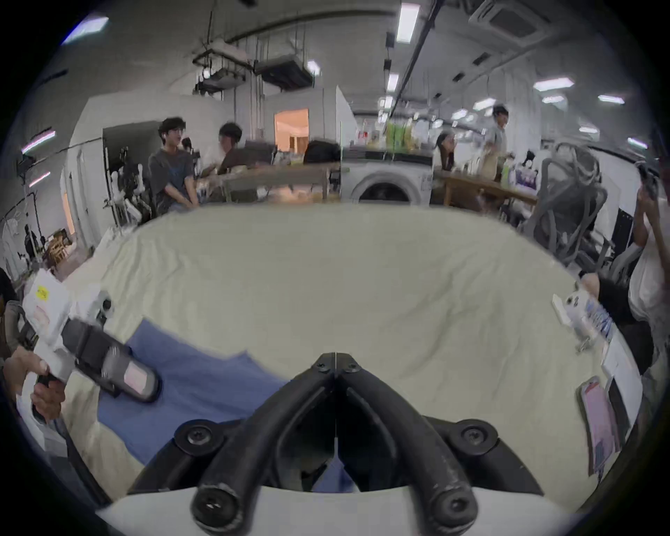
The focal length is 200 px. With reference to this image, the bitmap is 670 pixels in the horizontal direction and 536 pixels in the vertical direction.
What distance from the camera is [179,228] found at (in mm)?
643

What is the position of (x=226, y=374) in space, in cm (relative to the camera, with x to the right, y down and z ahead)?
(-12.0, 11.8, 17.9)

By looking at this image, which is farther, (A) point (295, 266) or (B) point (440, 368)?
(A) point (295, 266)

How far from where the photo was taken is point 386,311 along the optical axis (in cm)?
27.5

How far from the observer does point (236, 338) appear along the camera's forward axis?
229mm

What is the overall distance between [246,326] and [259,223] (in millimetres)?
464

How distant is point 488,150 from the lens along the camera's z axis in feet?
2.912

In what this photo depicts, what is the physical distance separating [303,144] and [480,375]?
6490mm

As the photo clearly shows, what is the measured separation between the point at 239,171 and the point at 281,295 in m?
1.047

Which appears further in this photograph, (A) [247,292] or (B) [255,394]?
(A) [247,292]

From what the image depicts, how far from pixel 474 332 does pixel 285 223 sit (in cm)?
58.4

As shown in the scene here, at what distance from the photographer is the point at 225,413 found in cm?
14.4

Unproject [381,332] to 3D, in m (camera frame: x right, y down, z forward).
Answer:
(0.060, 0.082, 0.242)

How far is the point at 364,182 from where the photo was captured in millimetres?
1163

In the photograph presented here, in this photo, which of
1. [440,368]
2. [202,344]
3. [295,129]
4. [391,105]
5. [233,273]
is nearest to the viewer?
[440,368]

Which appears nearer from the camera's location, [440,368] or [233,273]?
[440,368]

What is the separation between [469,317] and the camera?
9.86 inches

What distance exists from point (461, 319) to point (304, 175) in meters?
1.127

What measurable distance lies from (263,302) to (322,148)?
1.074m

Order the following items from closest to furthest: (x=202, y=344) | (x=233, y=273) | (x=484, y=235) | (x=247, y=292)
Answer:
1. (x=202, y=344)
2. (x=247, y=292)
3. (x=233, y=273)
4. (x=484, y=235)

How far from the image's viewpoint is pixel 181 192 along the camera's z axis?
3.926ft

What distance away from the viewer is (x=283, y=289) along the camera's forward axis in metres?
0.320

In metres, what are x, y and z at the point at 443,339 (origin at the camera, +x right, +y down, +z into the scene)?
(0.141, 0.092, 0.223)
